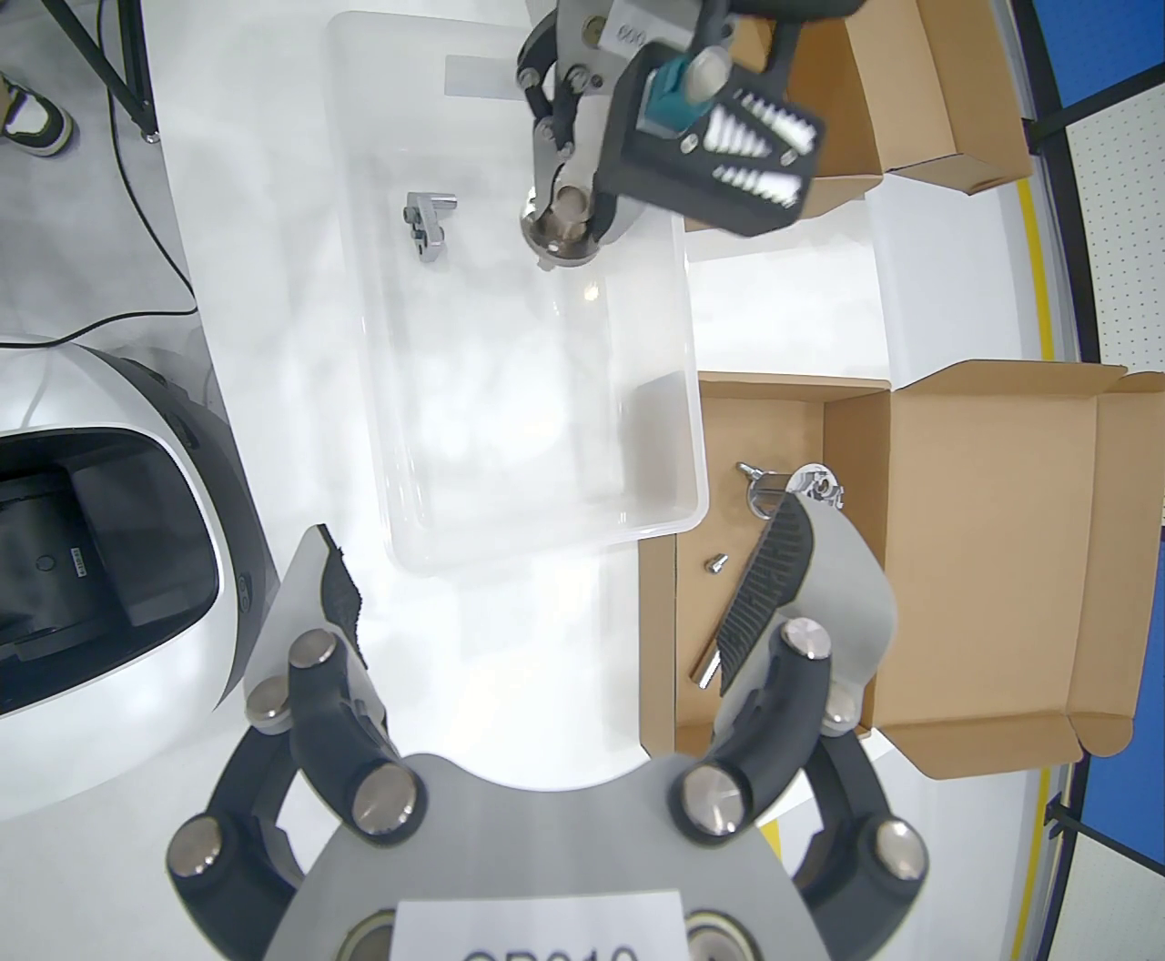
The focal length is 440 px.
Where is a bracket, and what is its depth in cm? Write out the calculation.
Pixel: (427, 222)
Edges: (417, 252), (434, 193)
Size in pixels = √((434 − 417)² + (252 − 193)²) = 61 px
Actual size ≈ 4.5 cm
Depth = focal length × actual size ÷ size in pixels = 440 × 4.5 ÷ 61 = 32.5 cm
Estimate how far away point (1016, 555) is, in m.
0.370
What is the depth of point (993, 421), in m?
0.360
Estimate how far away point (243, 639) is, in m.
0.578
